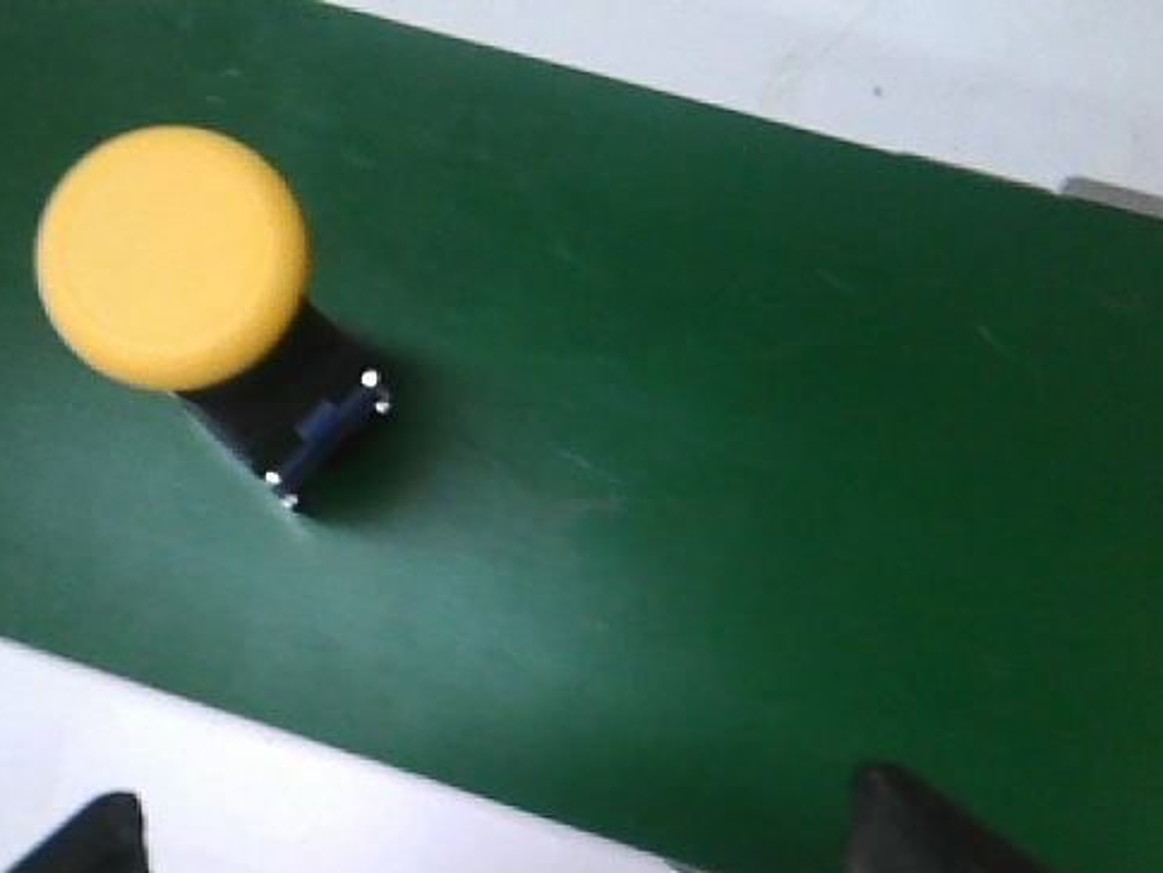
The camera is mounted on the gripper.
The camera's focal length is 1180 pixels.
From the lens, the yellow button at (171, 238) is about 16 cm away.
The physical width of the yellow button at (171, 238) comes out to 4 cm.
